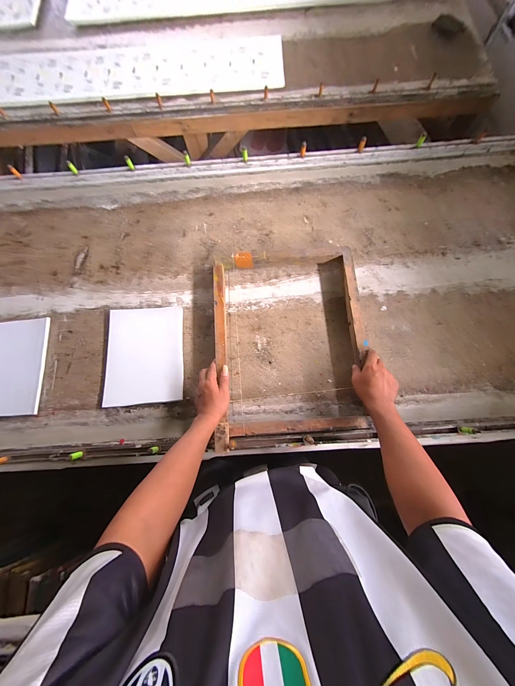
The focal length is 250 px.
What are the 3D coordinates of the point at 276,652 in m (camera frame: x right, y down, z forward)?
(0.016, 0.254, 0.206)

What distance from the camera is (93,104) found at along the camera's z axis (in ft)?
3.207

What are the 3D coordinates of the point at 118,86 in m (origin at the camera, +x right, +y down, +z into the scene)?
(-0.545, -1.004, 0.980)

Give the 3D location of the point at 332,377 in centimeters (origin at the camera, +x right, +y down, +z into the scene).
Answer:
(20.3, 9.4, 67.5)

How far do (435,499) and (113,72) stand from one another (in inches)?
66.64

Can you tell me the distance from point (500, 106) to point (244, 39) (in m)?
1.267

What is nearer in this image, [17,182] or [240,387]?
[240,387]

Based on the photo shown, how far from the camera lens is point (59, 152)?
1.319 m

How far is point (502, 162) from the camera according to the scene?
790 mm

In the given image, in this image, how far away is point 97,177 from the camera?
824 mm

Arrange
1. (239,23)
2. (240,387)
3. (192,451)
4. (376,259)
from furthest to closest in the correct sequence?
(239,23), (376,259), (240,387), (192,451)

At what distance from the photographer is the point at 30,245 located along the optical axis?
0.797m

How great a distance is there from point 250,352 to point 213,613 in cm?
52.2

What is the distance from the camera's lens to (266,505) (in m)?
0.402

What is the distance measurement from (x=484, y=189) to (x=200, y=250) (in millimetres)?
914

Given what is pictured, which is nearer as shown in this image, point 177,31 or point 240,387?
point 240,387

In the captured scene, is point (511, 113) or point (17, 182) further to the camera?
point (511, 113)

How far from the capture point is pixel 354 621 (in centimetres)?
21.7

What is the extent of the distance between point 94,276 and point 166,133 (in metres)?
0.710

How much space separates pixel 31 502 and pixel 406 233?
1903 millimetres

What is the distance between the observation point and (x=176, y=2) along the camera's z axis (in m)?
1.072

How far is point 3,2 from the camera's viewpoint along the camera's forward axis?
1.066 metres

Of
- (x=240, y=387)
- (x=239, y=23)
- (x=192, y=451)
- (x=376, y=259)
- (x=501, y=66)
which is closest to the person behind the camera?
(x=192, y=451)
